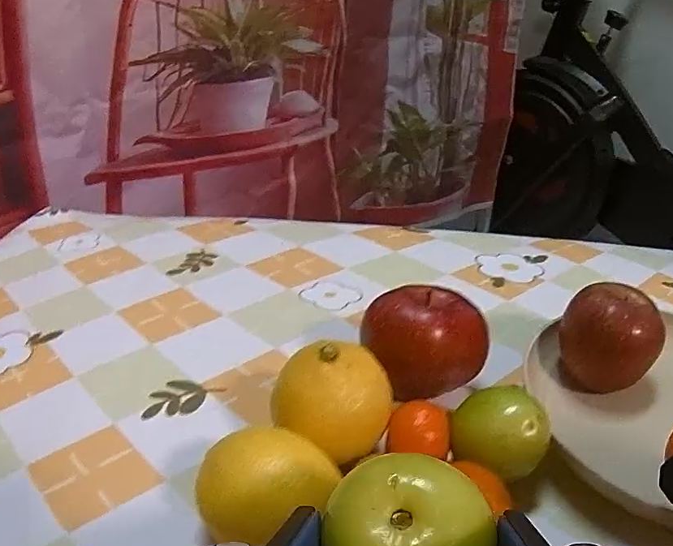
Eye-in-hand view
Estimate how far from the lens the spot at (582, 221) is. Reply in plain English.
From the viewpoint of this photo, the spot at (582, 221) is 139.9 centimetres away.
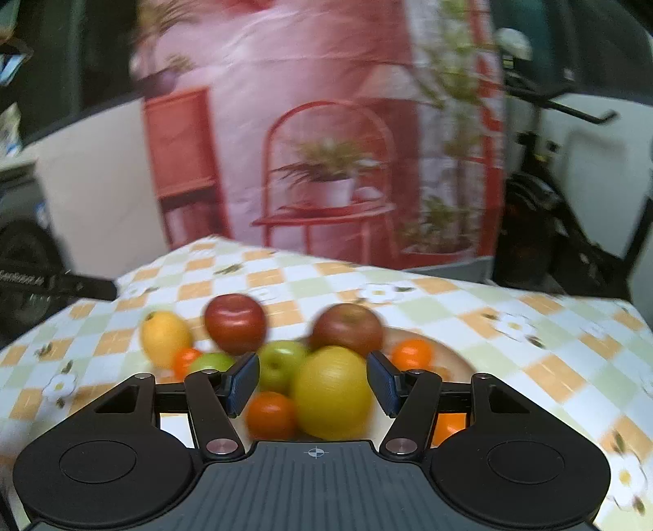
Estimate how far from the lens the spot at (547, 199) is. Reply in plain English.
From the viewpoint of this photo, the spot at (547, 199) is 85.5 centimetres away.
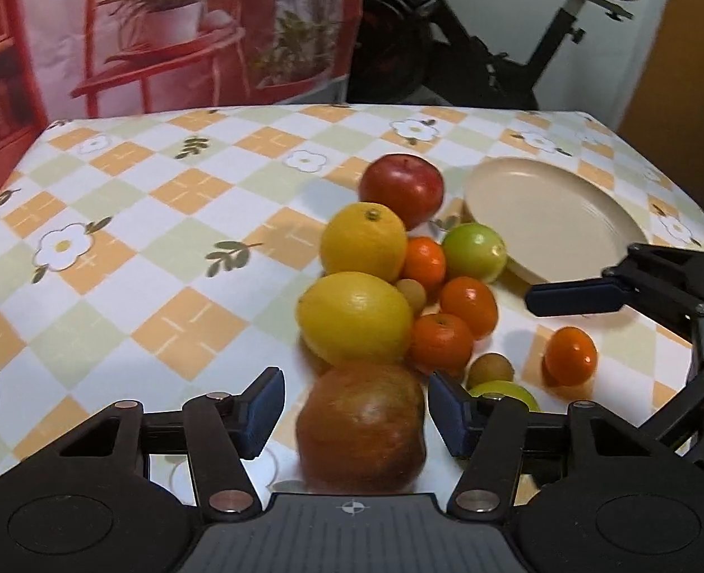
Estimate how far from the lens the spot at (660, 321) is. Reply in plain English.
From the viewpoint of this photo, the spot at (660, 321) is 16.1 centimetres away.
